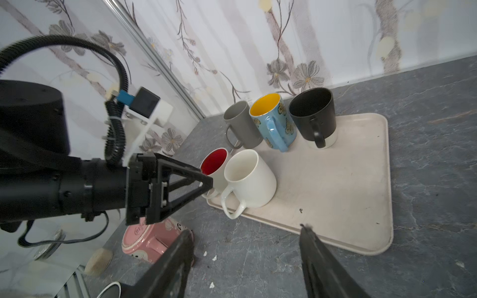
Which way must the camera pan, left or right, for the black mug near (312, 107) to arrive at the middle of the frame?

Right.

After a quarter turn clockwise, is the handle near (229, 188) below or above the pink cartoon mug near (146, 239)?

Below.

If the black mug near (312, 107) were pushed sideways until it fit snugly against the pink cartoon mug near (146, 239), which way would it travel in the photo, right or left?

Left.

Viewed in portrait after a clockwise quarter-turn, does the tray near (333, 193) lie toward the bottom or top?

Bottom.

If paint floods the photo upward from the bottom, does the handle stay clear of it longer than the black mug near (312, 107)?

No.

